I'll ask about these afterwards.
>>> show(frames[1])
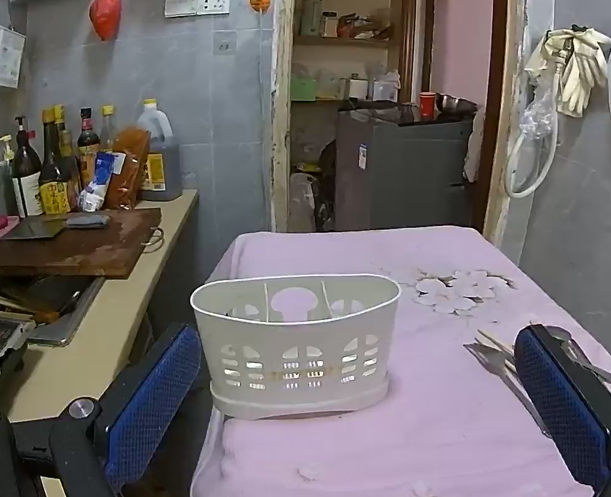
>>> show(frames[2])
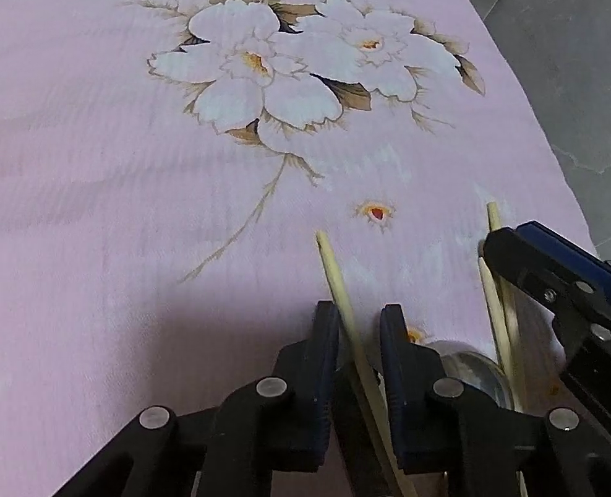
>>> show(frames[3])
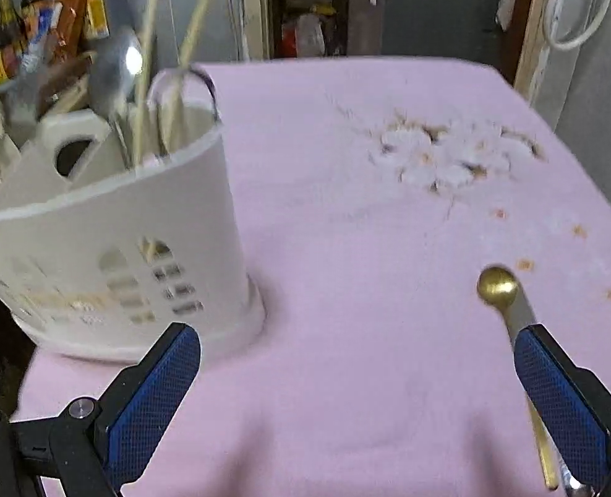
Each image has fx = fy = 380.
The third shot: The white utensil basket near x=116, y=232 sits thirteen centimetres from the camera.
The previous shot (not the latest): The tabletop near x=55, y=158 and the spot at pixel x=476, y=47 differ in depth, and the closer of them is the tabletop near x=55, y=158.
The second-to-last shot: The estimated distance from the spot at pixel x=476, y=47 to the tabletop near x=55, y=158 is twenty-six centimetres.
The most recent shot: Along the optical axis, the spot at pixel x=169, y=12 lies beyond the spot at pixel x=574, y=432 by sixty-two centimetres.
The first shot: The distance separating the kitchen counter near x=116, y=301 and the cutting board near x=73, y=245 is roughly nineteen centimetres.
